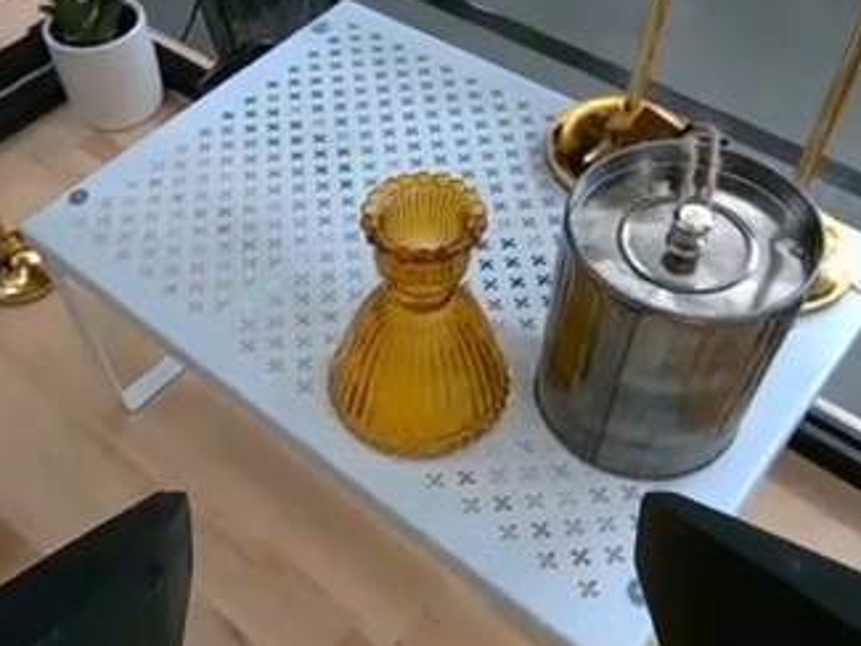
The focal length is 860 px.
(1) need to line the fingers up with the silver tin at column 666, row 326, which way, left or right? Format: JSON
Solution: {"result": "right"}
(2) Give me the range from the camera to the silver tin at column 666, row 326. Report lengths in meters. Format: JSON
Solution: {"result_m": 0.244}
